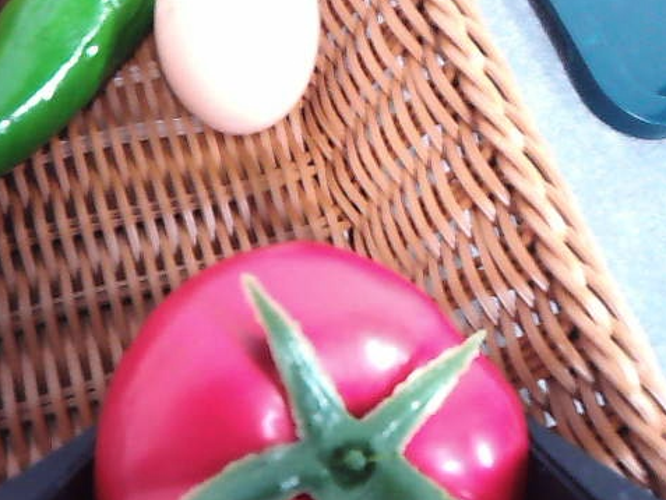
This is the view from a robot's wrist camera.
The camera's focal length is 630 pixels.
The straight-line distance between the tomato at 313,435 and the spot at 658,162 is 19.2 cm.
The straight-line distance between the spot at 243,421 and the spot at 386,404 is 1.9 cm.
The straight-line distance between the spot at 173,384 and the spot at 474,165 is 9.1 cm.
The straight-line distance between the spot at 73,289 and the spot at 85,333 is 1.3 cm.
